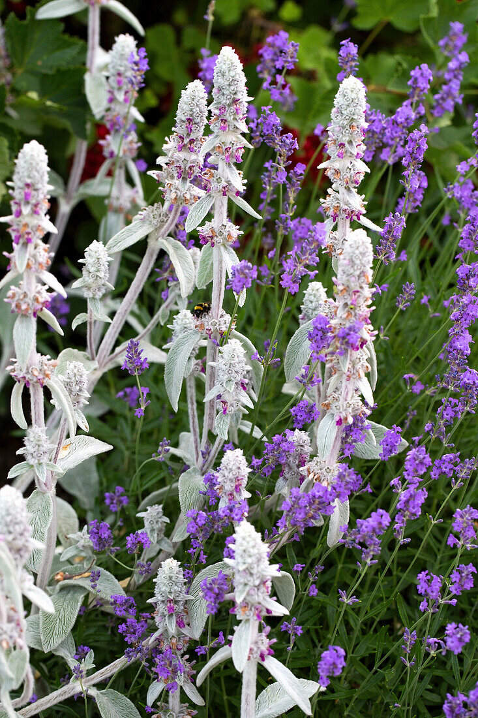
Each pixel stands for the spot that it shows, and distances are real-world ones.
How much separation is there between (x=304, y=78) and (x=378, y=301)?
2.05m

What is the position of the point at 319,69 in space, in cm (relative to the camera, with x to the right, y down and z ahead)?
(39, -140, 343)

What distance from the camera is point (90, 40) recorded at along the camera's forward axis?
2576 millimetres

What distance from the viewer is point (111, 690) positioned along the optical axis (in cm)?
158

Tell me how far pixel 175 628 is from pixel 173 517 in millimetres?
673

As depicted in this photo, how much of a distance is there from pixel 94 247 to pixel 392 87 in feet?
5.95

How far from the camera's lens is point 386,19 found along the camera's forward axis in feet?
11.2

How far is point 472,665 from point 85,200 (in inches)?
106

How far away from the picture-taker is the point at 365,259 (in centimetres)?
128

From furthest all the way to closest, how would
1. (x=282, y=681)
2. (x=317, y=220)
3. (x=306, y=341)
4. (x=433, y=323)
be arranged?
(x=317, y=220)
(x=433, y=323)
(x=306, y=341)
(x=282, y=681)

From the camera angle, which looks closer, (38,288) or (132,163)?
(38,288)

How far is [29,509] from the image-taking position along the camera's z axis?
157 centimetres

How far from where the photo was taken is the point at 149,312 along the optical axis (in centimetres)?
331

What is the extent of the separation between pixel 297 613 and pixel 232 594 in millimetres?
435

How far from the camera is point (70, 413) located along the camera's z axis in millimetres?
1500

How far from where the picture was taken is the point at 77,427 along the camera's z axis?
2264mm

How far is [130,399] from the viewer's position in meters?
2.16

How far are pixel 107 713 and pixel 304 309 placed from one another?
0.99 metres

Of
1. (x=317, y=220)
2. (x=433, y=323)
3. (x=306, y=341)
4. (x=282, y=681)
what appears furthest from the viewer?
(x=317, y=220)

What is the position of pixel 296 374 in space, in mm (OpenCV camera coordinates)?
(133, 37, 1642)

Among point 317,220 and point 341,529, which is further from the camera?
point 317,220

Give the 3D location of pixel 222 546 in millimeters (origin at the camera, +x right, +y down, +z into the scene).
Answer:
(-43, 476, 1793)

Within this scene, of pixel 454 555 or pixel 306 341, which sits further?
pixel 454 555
